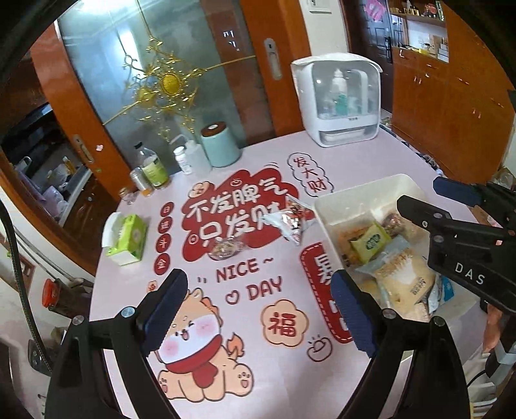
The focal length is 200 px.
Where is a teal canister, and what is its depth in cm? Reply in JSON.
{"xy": [223, 151], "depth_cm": 61.4}
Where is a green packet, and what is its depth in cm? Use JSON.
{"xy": [373, 240], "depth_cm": 29.8}
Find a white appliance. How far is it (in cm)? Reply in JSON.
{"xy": [337, 88], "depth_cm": 46.7}
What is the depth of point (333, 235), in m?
0.350
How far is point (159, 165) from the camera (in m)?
0.623
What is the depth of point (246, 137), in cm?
74.3
